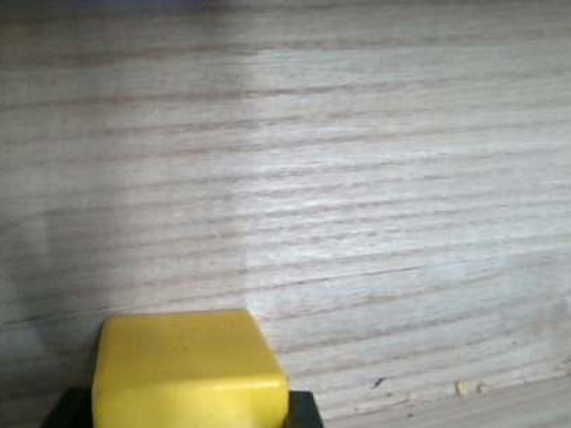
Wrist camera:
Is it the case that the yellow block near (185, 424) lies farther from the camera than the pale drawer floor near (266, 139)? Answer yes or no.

no

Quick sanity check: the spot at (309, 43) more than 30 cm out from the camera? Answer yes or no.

no

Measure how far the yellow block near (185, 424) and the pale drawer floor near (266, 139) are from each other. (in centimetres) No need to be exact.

9

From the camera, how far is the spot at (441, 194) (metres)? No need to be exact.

0.19

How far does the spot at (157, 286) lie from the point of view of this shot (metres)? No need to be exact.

0.17

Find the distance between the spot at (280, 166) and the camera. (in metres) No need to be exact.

0.17

